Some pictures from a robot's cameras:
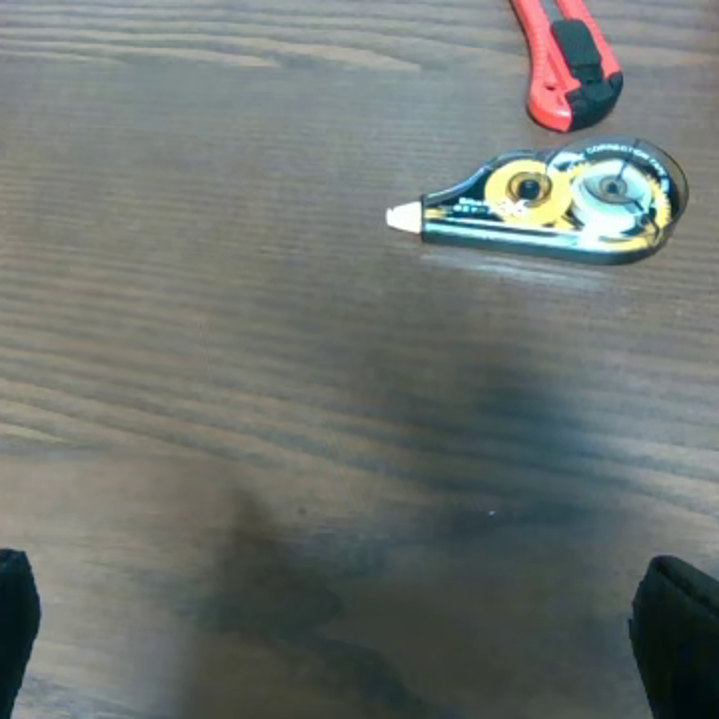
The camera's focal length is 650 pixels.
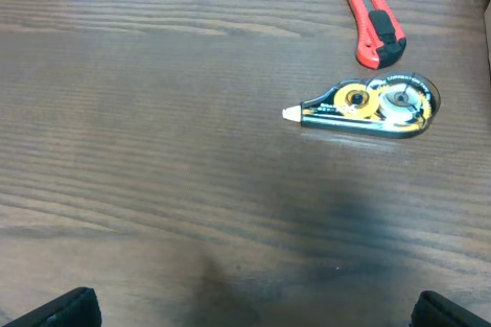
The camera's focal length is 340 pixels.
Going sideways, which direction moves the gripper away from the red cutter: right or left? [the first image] left
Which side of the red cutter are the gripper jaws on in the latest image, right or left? left
